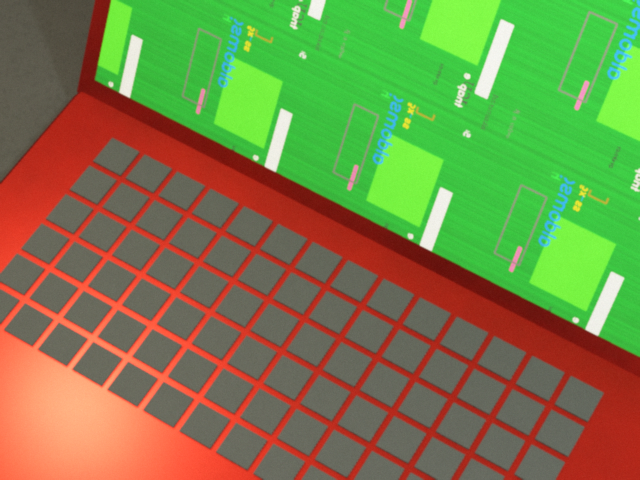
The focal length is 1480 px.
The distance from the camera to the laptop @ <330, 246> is sixty-nine centimetres.
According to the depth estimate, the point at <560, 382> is sixty-five centimetres from the camera.
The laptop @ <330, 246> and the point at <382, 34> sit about ten centimetres from each other.
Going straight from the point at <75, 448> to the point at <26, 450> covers two centimetres.
